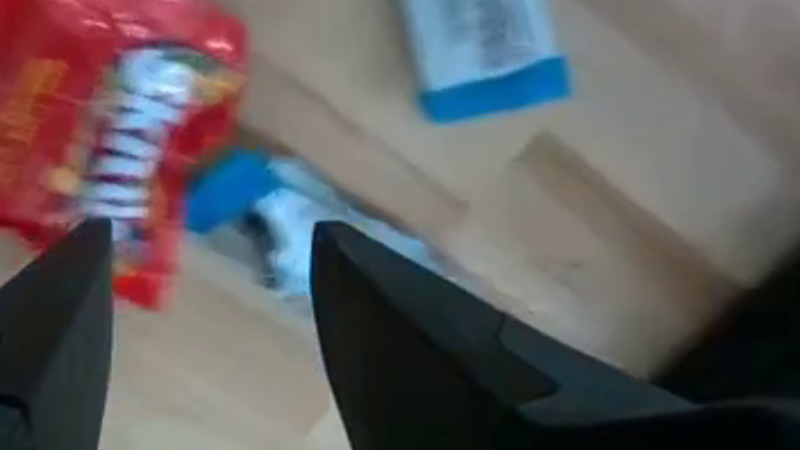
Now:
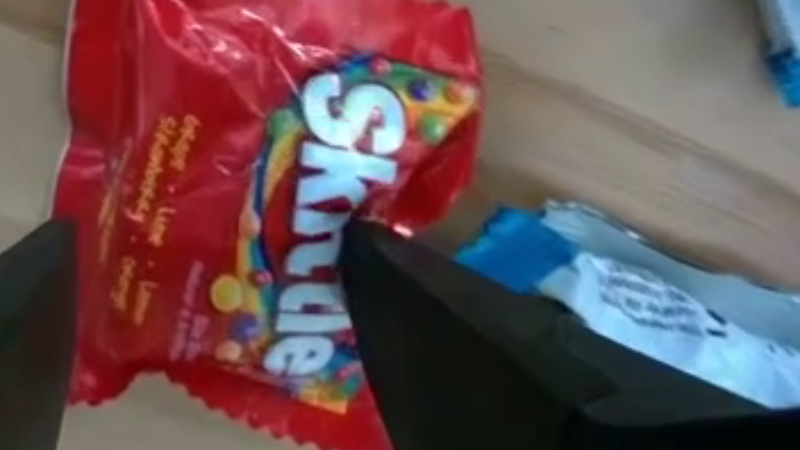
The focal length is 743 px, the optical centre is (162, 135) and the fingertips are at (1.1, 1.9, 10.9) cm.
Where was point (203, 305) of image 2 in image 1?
[47, 186]
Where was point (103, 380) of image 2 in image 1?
out of view
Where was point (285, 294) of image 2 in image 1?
[102, 188]
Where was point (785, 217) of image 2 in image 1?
[418, 189]
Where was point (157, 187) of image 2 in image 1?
[30, 104]
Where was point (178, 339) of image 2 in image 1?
[27, 207]
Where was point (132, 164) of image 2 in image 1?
[13, 86]
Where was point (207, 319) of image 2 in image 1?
[48, 196]
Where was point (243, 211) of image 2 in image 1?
[82, 128]
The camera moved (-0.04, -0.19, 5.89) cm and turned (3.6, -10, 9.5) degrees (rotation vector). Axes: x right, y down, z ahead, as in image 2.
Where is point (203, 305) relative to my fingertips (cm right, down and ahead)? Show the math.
Same point in image 1: (47, 186)
Lens distortion: small
With the camera's turn undone = (47, 186) rotated by (-3.6, 10, -9.5) degrees = (190, 240)
Parallax in y = 240 − 305 = -65 px
Pixels from centre = 240 − 135 = 105 px
Depth = (focal length × move down − pixels from centre × move ahead) / parallax = (743 × (-0.19) − 105 × 5.89) / (-65) = (-141.17 − 618.45) / (-65) = -759.62 / (-65) = 11.7 cm
Right of the camera = (x − centre x) × depth / focal length = (203 − 162) × 11.7 / 743 = 0.6 cm
Down from the camera = (y − centre y) × depth / focal length = (305 − 135) × 11.7 / 743 = 2.7 cm
From the fingertips = (right, down, depth) − fingertips = (0.6, 2.7, 11.7) − (1.1, 1.9, 10.9) = (-0.5, 0.8, 0.8) cm
Between the fingers? maybe
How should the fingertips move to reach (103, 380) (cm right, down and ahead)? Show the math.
Same point in image 1: out of view, so can't triangulate
Depth ≈ 11.9 cm
Right of the camera = (x − centre x) × depth / focal length = (103 − 162) × 11.9 / 743 = -0.9 cm
Down from the camera = (y − centre y) × depth / focal length = (380 − 135) × 11.9 / 743 = 3.9 cm
From the fingertips = (right, down, depth) − fingertips = (-0.9, 3.9, 11.9) − (1.1, 1.9, 10.9) = (-2.0, 2.0, 1.0) cm
Between the fingers? no
